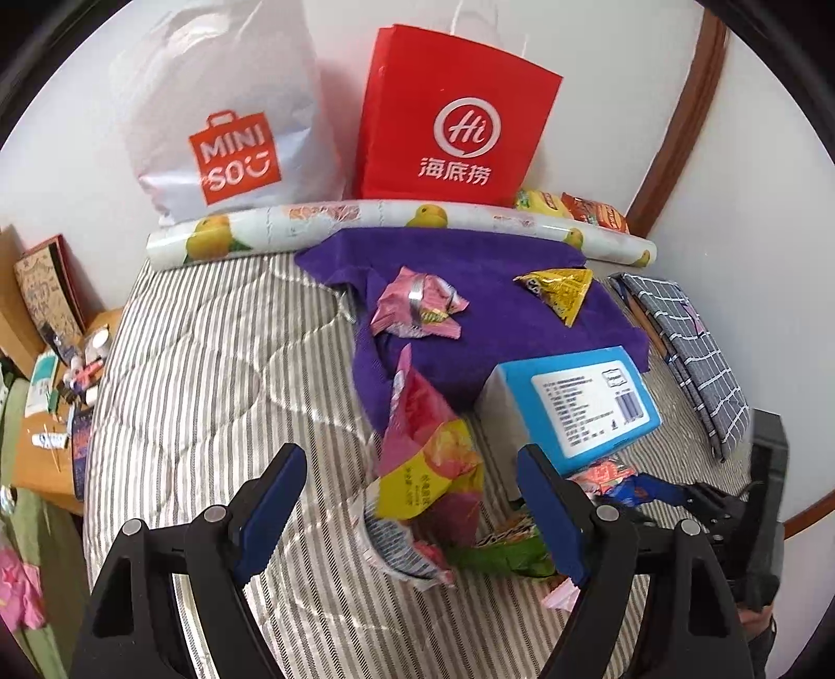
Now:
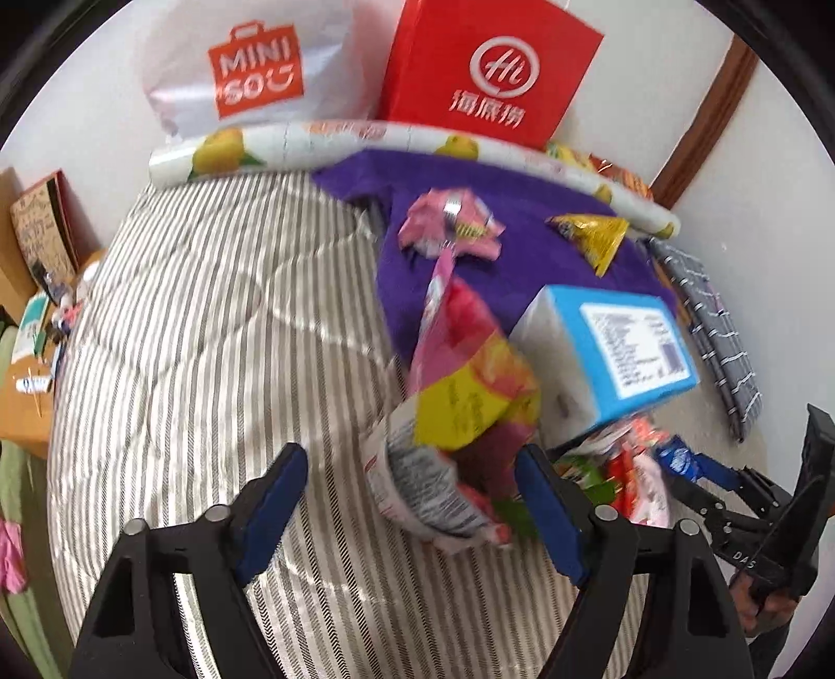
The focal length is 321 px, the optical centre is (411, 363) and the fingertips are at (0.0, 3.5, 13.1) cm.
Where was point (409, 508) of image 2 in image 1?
[383, 558]
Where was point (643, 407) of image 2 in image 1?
[597, 458]
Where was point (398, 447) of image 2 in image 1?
[372, 514]
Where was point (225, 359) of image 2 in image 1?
[234, 439]
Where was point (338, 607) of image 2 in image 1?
[337, 633]
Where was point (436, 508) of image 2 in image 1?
[401, 558]
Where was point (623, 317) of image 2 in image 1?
[576, 379]
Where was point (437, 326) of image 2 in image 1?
[397, 419]
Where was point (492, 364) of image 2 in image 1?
[440, 450]
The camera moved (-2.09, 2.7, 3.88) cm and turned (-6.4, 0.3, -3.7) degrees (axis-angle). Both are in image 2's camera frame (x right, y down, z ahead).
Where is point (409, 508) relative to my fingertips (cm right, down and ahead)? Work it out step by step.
Same point in image 1: (383, 558)
Lens distortion: too large to triangulate
Depth by eye ≈ 11.9 cm
Right of the camera ≈ -0.1 cm
Down from the camera ≈ 5.8 cm
From the fingertips = (right, down, depth) − fingertips = (-0.1, 5.8, 11.9) − (0.0, 3.5, 13.1) = (-0.1, 2.3, -1.2) cm
Between the fingers? no
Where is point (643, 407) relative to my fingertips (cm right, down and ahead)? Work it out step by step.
Same point in image 1: (597, 458)
Lens distortion: too large to triangulate
Depth by eye ≈ 17.0 cm
Right of the camera ≈ 15.3 cm
Down from the camera ≈ 2.9 cm
From the fingertips = (right, down, depth) − fingertips = (15.3, 2.9, 17.0) − (0.0, 3.5, 13.1) = (15.3, -0.6, 3.9) cm
Between the fingers? no
